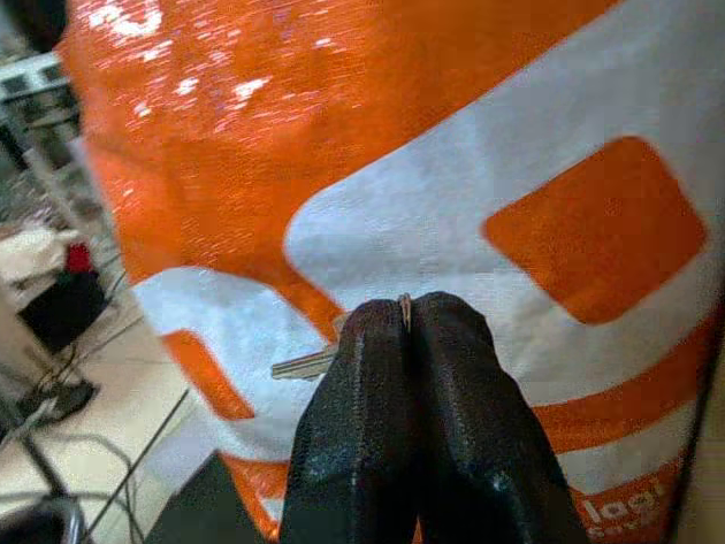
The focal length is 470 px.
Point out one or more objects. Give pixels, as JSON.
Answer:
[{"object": "thin silver key", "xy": [304, 366]}]

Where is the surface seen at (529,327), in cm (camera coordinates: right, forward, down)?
(5.6, 15.6, 1.9)

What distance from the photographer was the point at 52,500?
2.126ft

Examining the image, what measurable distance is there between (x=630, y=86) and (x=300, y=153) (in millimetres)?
95

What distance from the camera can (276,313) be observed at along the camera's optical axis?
0.187 meters

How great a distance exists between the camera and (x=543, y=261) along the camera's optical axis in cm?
14.5

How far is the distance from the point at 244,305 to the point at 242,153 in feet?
0.212

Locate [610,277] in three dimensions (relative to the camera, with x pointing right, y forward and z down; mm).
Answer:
(80, 149, 2)

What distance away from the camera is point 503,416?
0.203ft

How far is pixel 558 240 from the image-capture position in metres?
0.141

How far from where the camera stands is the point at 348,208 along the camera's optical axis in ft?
0.479

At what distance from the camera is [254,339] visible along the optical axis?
0.647 feet

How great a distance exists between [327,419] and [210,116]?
0.126 meters

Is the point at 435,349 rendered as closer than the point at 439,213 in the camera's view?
Yes

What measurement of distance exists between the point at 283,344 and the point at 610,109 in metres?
0.141

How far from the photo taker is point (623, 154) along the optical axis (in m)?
0.132

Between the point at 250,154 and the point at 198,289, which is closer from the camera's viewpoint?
the point at 250,154
